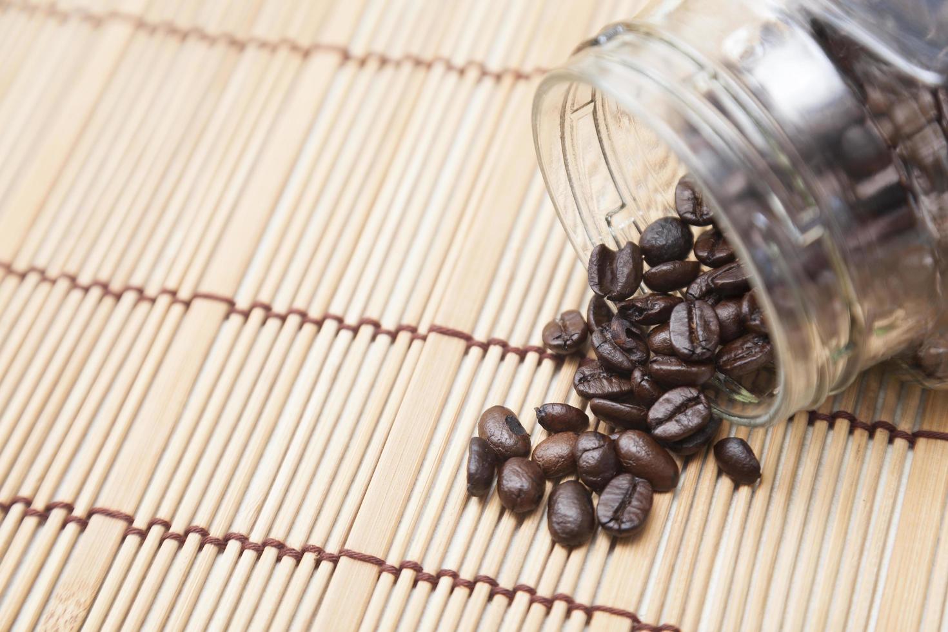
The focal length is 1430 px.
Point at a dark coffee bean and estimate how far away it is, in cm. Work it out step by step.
Pixel: (647, 460)
Edge pixels: (619, 436), (677, 485)
Span in the image = √((677 - 619)² + (485 - 436)²) = 76 px
Actual span ≈ 1.2 cm
Distance = focal length × actual span / span in the image = 1430 × 1.2 / 76 = 22.6 cm
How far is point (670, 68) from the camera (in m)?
0.207
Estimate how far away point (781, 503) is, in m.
0.228
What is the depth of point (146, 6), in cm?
29.8
